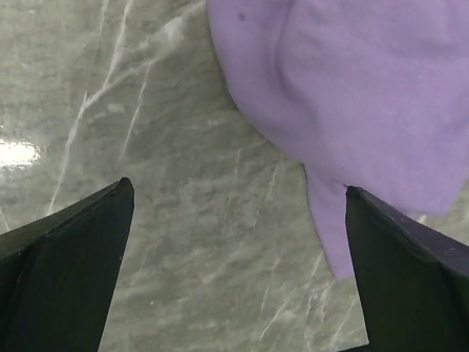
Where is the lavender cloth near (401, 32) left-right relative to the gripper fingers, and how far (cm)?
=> 9.9 to the right
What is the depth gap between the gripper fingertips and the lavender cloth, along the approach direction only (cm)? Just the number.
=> 14.5
